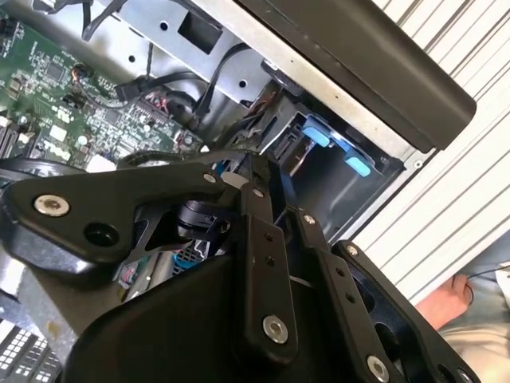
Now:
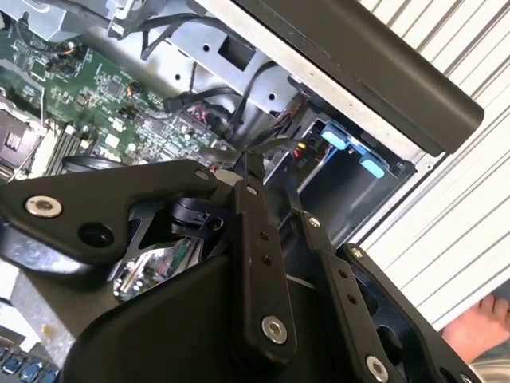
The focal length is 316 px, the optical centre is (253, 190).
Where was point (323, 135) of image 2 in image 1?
[304, 130]
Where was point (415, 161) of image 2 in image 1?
[404, 158]
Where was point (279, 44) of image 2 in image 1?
[254, 24]
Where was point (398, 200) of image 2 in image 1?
[384, 200]
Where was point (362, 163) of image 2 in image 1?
[347, 160]
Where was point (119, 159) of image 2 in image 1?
[68, 155]
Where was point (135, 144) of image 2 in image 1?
[86, 137]
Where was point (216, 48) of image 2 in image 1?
[175, 26]
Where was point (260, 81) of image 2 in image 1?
[230, 66]
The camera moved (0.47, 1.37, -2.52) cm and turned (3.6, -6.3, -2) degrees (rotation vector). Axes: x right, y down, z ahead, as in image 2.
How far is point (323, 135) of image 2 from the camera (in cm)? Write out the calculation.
Same point in image 1: (304, 130)
Lens distortion: small
Corrected for the turn = (304, 130) rotated by (-3.6, 6.3, 2) degrees = (342, 152)
Shift in x = 342 - 323 = 19 px
Pixels from centre = 342 - 253 = 89 px
Depth = (focal length × move right - pixels from centre × move ahead) / shift = (316 × 0.47 - 89 × (-2.52)) / 19 = (148.52 - (-224.28)) / 19 = 372.8 / 19 = 19.6 cm
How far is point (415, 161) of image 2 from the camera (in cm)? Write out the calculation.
Same point in image 1: (404, 158)
Lens distortion: small
Corrected for the turn = (404, 158) rotated by (-3.6, 6.3, 2) degrees = (449, 183)
Shift in x = 449 - 415 = 34 px
Pixels from centre = 449 - 253 = 196 px
Depth = (focal length × move right - pixels from centre × move ahead) / shift = (316 × 0.47 - 196 × (-2.52)) / 34 = (148.52 - (-493.92)) / 34 = 642.44 / 34 = 18.9 cm
